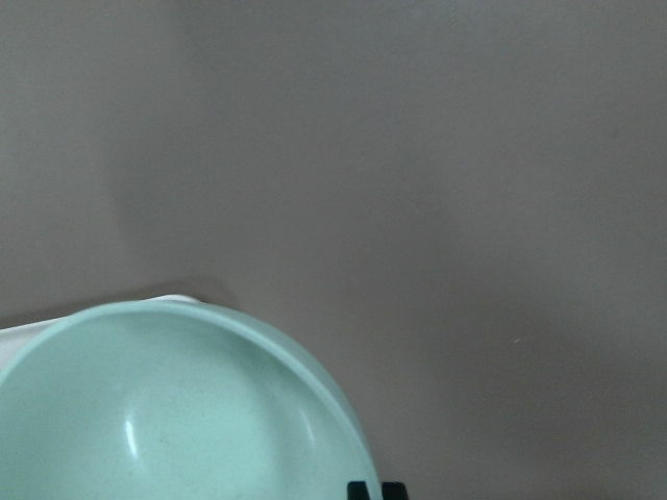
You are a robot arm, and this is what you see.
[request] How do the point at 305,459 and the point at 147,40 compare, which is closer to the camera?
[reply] The point at 305,459.
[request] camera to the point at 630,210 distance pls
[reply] 11 in.
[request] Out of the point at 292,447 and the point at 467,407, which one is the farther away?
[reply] The point at 467,407.
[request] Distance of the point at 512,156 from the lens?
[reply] 12 in.
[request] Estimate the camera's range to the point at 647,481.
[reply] 12 in.
